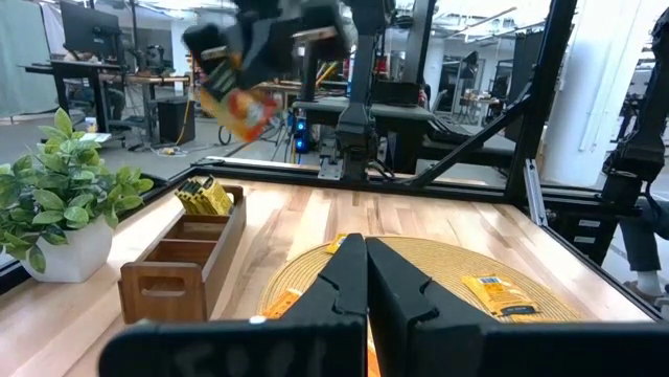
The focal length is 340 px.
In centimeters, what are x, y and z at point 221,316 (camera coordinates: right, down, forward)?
(-12.7, 13.6, 36.8)

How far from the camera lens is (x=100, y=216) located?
39.9 centimetres

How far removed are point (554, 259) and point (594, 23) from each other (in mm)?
3501

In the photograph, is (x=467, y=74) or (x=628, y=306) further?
(x=467, y=74)

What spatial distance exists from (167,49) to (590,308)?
4.699 meters

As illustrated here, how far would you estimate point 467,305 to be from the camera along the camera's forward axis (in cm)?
6.5

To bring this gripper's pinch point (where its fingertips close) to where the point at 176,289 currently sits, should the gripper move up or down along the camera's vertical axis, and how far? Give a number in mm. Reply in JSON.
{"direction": "down", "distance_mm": 74}

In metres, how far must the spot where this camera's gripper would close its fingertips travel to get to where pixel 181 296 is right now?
0.267

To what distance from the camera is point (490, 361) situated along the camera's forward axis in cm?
3.8

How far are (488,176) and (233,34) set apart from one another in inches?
28.89

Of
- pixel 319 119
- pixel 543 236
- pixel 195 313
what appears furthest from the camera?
pixel 319 119

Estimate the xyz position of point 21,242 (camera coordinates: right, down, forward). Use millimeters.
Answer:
(-335, 53, 355)

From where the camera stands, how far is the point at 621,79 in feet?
9.618

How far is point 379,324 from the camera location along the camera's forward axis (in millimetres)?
81

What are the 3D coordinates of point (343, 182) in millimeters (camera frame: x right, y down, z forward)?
(13, -21, 768)

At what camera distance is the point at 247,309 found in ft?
1.264

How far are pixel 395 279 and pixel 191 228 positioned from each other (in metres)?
0.434

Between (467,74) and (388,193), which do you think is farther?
(467,74)

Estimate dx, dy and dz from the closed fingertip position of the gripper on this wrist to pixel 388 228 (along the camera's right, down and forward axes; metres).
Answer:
(0.079, 0.046, 0.488)

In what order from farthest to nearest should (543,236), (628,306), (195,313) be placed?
1. (543,236)
2. (628,306)
3. (195,313)

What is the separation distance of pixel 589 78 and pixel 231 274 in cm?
378.2

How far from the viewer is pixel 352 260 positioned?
8.6cm

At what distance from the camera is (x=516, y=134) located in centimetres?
81.0

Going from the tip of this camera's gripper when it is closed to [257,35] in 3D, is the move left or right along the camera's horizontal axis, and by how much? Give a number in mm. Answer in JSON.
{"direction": "left", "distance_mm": 87}

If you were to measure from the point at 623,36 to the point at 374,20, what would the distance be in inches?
132.21

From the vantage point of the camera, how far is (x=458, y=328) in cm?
4.4
